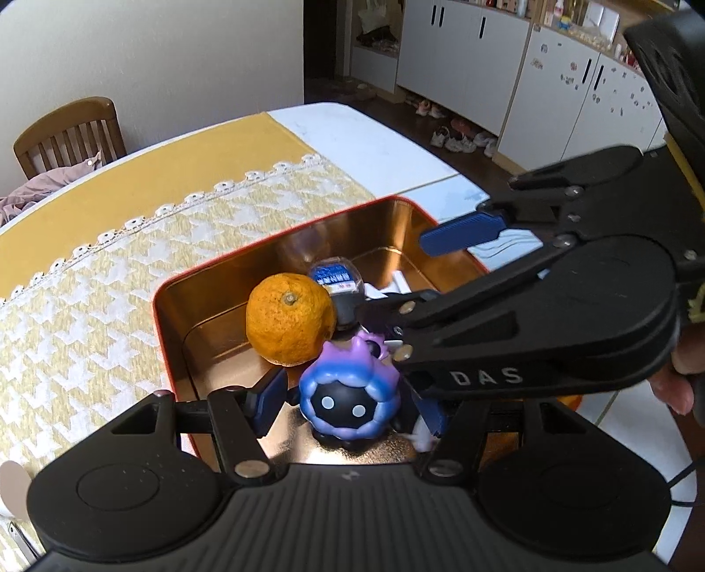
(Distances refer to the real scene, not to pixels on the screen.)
Query: how far between pixel x=208, y=86 and pixel x=422, y=60
Reply in plain English.
Result: The vector from pixel x=208, y=86 to pixel x=422, y=60 has a length of 65.3 inches.
Query: How far is pixel x=272, y=302 away from pixel x=465, y=155? Reply in plain English.
Result: Pixel x=272, y=302 and pixel x=465, y=155 are 80.9 inches apart.
Query: Am I right that pixel x=272, y=302 is closer to the camera than pixel x=98, y=356, or not? Return a boolean.
Result: true
Query: distance pixel x=214, y=53 and pixel x=98, y=356
Reply in plain English.
Result: The distance of pixel x=214, y=53 from pixel x=98, y=356 is about 42.3 inches.
